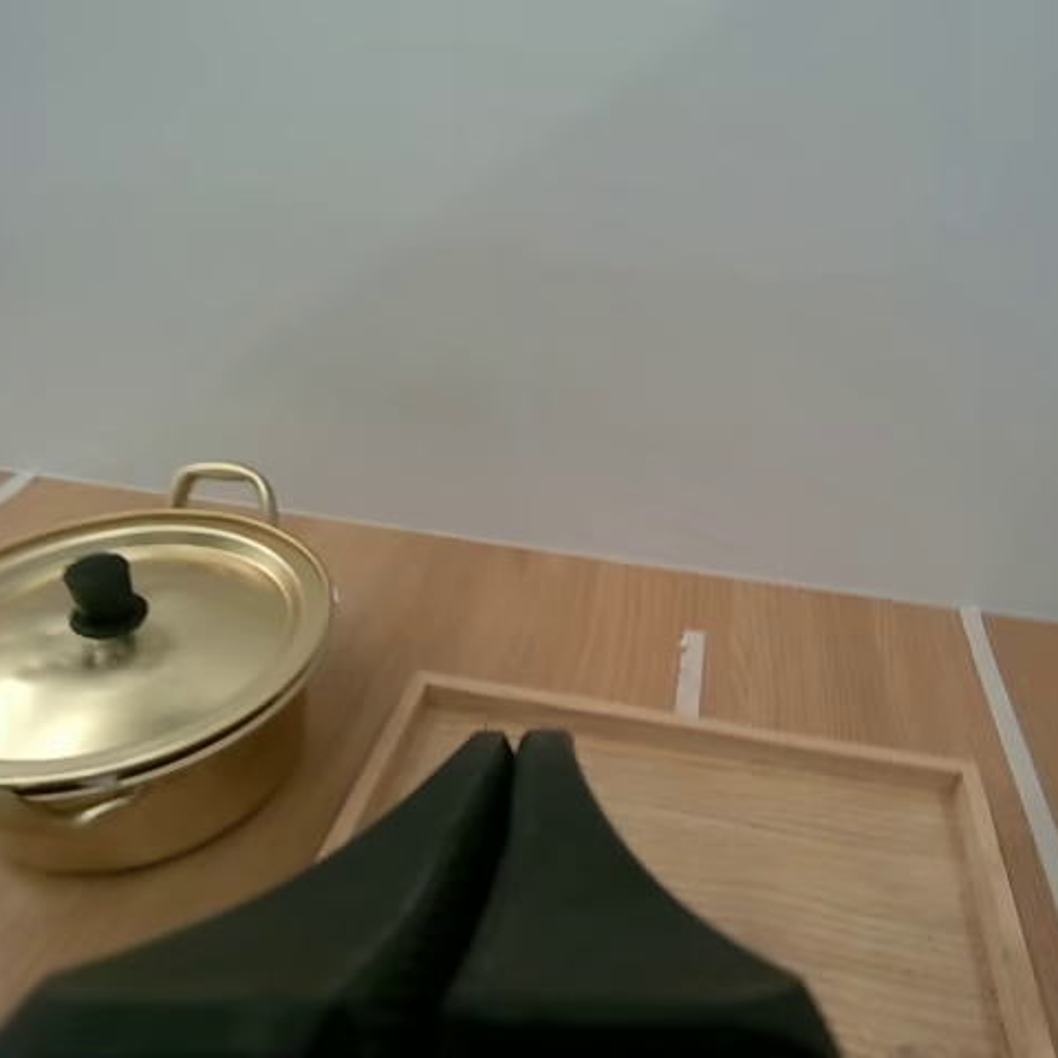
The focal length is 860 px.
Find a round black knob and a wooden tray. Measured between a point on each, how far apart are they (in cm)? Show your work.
Round black knob: at (109, 611), depth ≈ 32.8 cm
Wooden tray: at (847, 860), depth ≈ 35.1 cm
Difference across the image ≈ 31.0 cm
Depth difference = 35.1 − 32.8 = 2.3 cm
Total distance = √(difference across the image² + depth difference²) = √(31.0² + 2.3²) = 31.1 cm
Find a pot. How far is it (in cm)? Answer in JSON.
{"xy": [109, 673], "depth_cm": 31.6}
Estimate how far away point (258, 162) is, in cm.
43.2
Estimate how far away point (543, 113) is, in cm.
40.1
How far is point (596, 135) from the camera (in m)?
0.403
